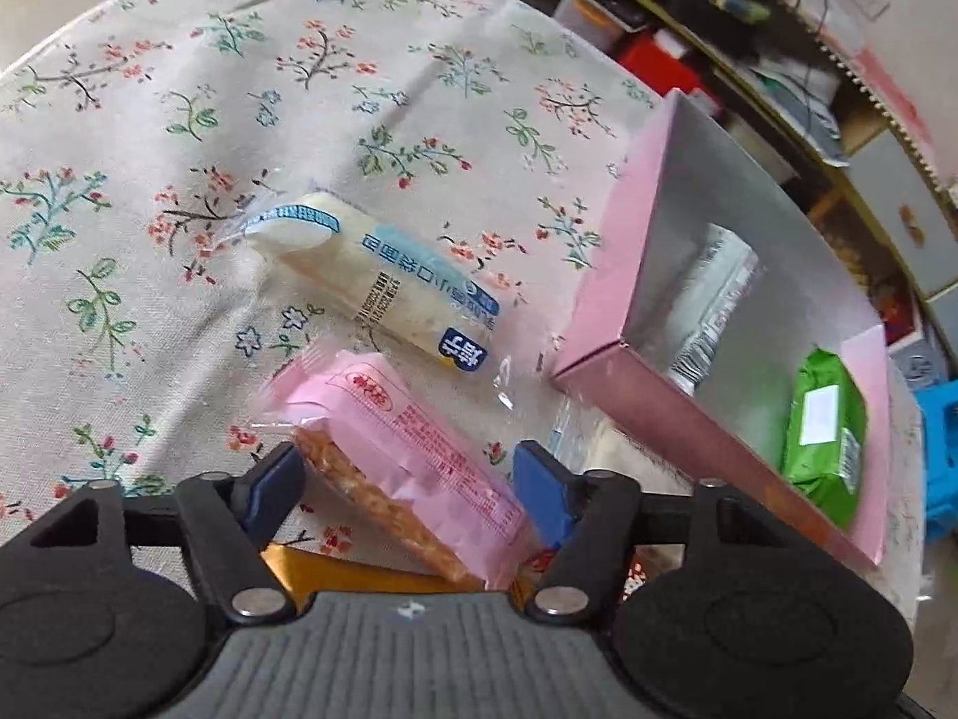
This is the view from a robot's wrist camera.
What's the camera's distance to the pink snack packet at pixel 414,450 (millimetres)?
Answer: It's 139 mm away.
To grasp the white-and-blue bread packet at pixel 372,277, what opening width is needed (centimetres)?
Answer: Something like 3.4 cm.
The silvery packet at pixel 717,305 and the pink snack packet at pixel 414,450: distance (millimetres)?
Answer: The distance is about 157 mm.
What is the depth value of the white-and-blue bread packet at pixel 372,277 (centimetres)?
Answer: 17.0 cm, roughly.
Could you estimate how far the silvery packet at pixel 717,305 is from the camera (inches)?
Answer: 7.9 in.
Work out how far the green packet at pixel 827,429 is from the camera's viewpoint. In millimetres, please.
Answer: I'd say 203 mm.
